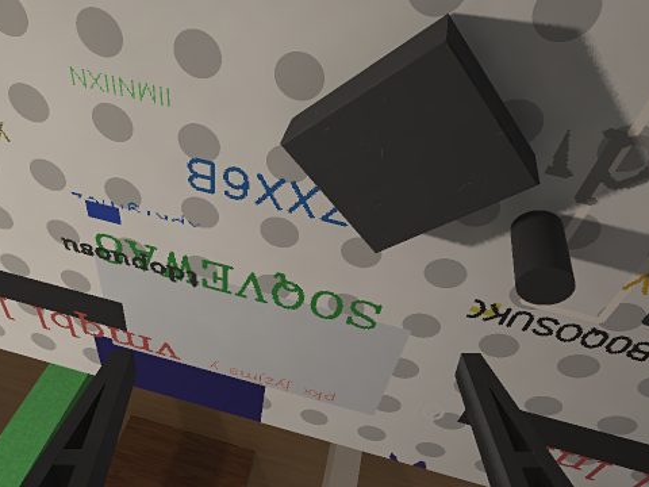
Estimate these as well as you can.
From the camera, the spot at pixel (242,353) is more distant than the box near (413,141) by 5 inches.
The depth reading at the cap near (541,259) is 7 inches.
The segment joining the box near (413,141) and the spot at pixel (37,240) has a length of 9 inches.
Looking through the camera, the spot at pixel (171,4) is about 7 inches away.
